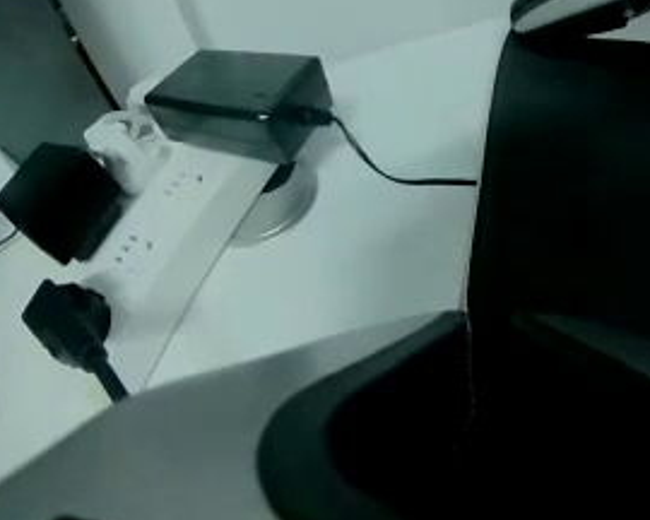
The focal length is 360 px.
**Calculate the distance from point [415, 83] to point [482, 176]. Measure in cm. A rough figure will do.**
11 centimeters

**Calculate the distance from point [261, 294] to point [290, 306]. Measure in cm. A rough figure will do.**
2 centimeters

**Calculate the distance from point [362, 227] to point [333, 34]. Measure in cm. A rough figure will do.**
25 centimeters

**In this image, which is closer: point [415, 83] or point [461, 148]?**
Point [461, 148]

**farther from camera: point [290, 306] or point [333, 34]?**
Point [333, 34]

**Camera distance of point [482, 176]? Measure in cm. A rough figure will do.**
17 centimeters

